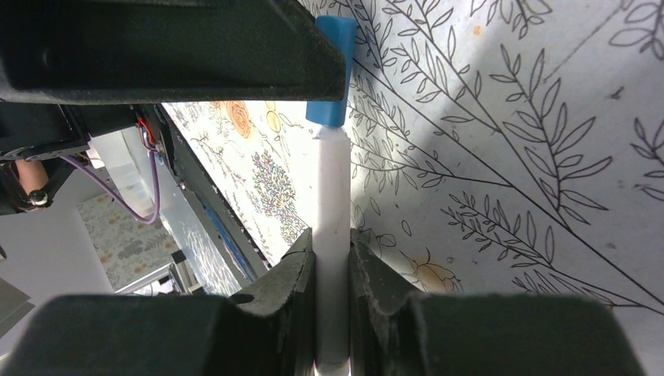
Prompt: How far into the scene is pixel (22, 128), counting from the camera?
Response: about 0.325m

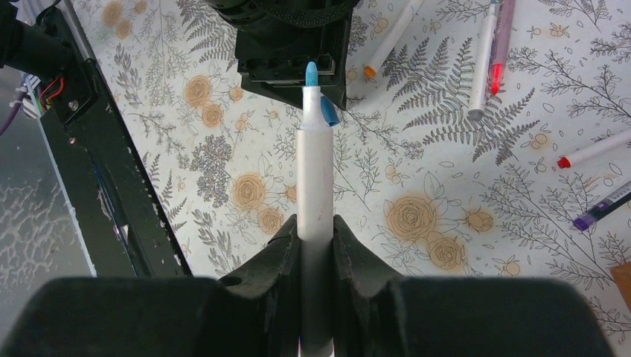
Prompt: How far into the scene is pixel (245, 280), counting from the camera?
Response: about 0.074m

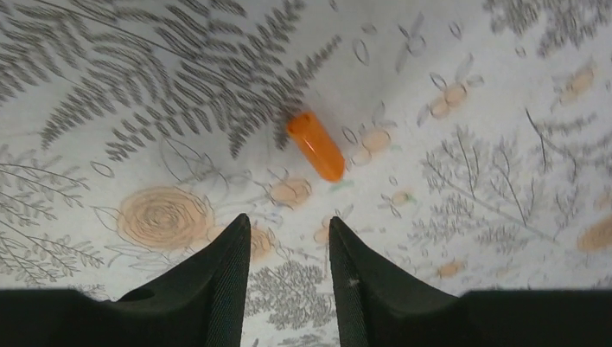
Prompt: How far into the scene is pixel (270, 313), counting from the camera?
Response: about 0.232m

